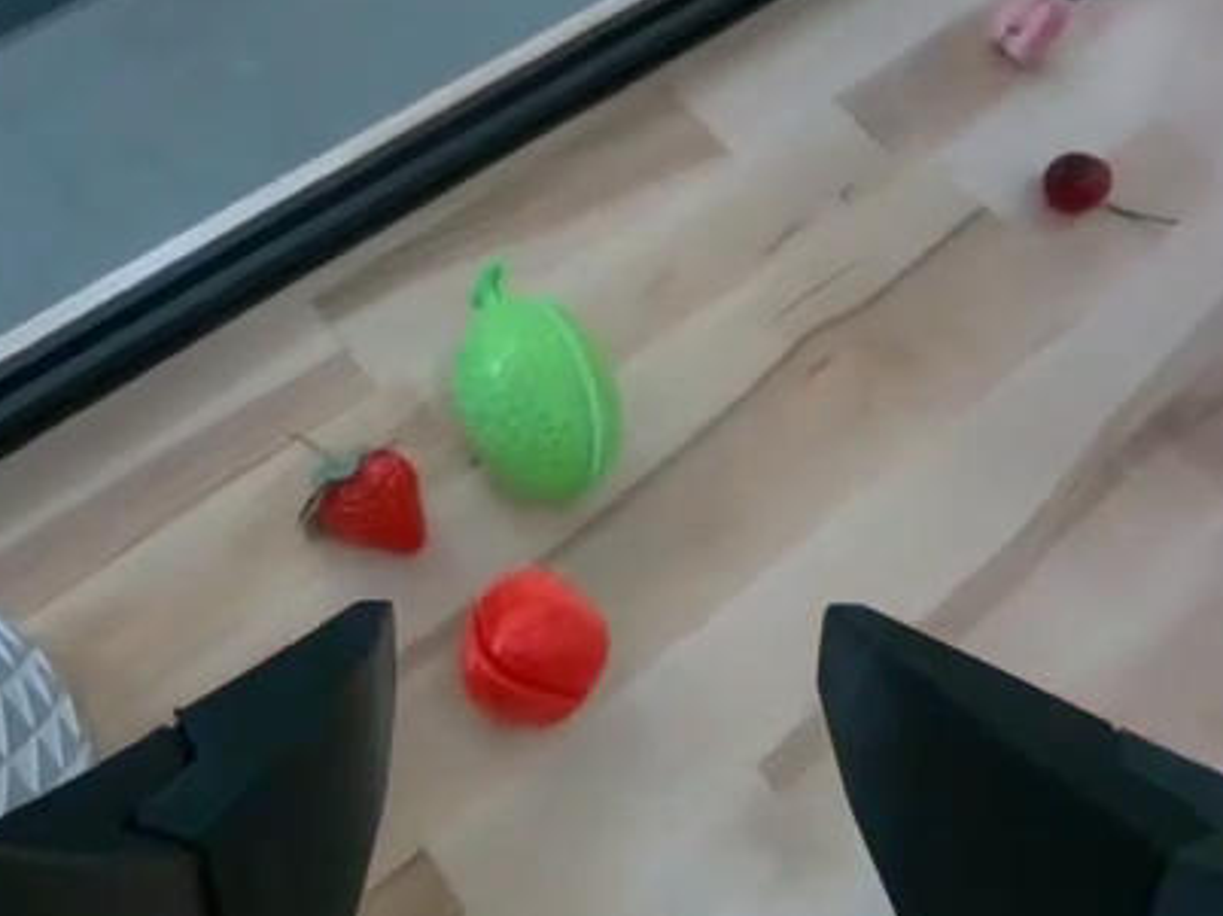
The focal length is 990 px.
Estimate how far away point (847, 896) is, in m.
0.295
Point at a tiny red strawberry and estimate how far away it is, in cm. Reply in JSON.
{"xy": [369, 500], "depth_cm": 30.1}
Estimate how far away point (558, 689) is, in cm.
28.0
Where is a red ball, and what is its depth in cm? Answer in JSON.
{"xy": [536, 646], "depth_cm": 27.8}
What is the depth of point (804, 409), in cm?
35.2
